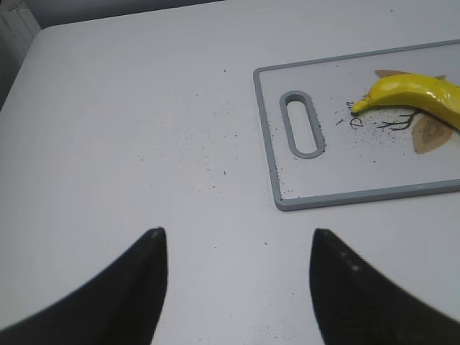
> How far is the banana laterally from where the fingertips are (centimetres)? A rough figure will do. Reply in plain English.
It comes to 22 cm right.
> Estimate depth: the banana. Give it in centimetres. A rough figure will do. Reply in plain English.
Around 40 cm.
